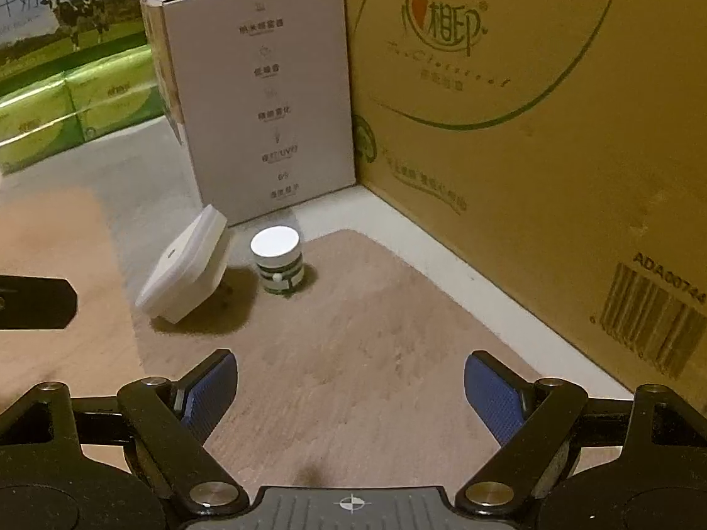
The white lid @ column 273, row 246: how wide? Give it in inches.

1.2 in

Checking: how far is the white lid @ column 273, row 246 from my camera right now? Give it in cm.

28.8 cm

